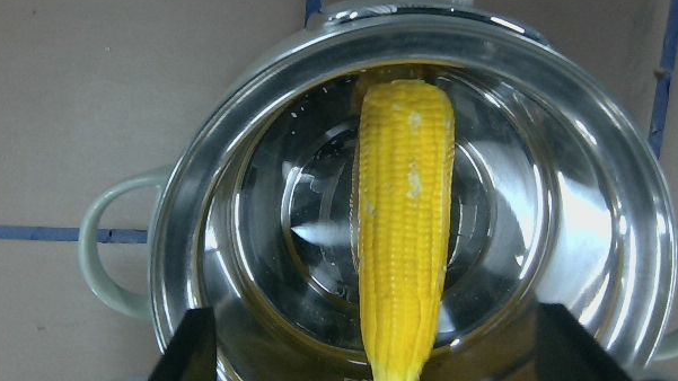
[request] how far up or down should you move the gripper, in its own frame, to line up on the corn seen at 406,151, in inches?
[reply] up: 1.4 inches
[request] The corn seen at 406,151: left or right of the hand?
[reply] right
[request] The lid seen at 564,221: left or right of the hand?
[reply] right
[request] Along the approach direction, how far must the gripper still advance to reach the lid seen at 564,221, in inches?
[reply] 4.9 inches
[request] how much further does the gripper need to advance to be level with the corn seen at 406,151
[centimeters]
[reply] 10.7 centimeters
